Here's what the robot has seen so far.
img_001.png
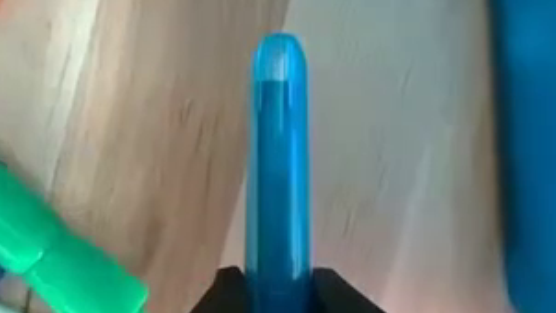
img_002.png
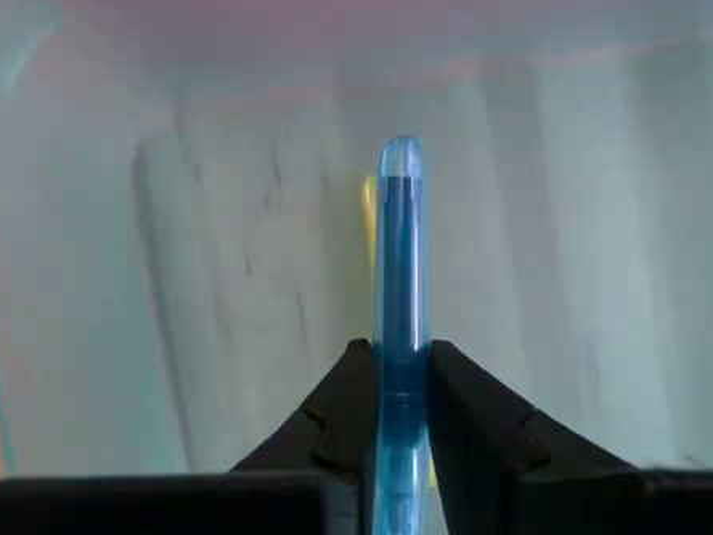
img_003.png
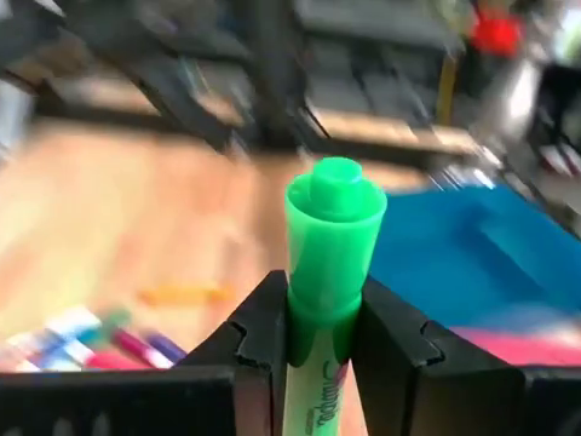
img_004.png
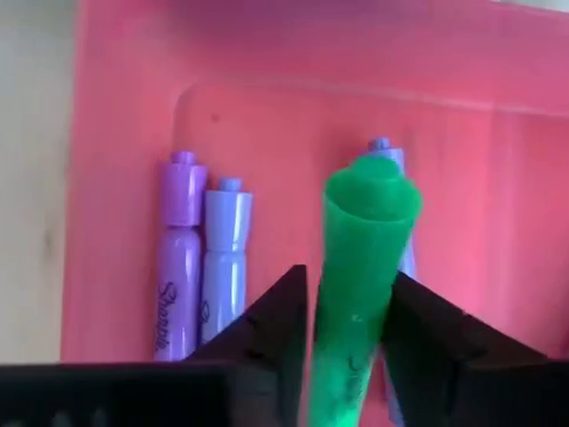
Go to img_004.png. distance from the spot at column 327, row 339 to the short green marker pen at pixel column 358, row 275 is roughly 0.8 inches
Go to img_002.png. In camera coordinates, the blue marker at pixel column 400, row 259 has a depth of 4.1 inches.
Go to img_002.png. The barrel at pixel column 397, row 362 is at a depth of 3.9 inches.
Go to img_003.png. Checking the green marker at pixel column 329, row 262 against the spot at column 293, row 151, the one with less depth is the green marker at pixel column 329, row 262.
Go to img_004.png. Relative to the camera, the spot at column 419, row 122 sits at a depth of 6.7 inches.
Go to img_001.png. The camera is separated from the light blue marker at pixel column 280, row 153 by 4.1 inches.
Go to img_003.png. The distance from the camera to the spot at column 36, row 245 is 15.8 inches.
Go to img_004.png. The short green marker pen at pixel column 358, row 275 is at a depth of 3.0 inches.
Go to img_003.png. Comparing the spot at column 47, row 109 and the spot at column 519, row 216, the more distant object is the spot at column 47, row 109.
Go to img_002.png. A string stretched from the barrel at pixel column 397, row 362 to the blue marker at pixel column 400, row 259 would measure 0.8 inches.
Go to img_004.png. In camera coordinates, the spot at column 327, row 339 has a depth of 3.4 inches.
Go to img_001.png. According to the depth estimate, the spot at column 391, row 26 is 6.2 inches from the camera.
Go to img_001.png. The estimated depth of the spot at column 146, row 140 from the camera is 5.6 inches.
